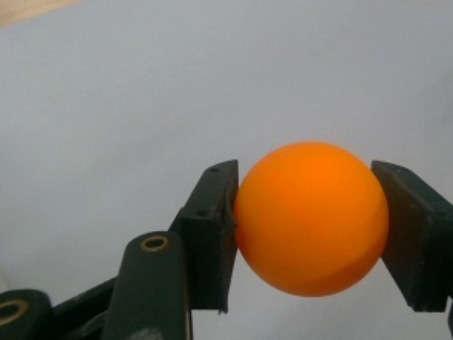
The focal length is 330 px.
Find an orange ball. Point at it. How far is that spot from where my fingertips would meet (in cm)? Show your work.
Where the fingertips would meet: at (300, 189), depth ≈ 11.2 cm
Orange ball: at (309, 201), depth ≈ 8.3 cm
Ahead = object depth - fingertip depth = 8.3 - 11.2 = -2.9 cm
Right of the fingertips ≈ 0.0 cm
Down from the fingertips ≈ 0.2 cm
Total distance = √(ahead² + right² + down²) = √((-2.9)² + 0.0² + 0.2²) = 2.9 cm
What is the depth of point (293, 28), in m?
0.34
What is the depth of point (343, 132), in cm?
28.1
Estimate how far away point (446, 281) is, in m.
0.08
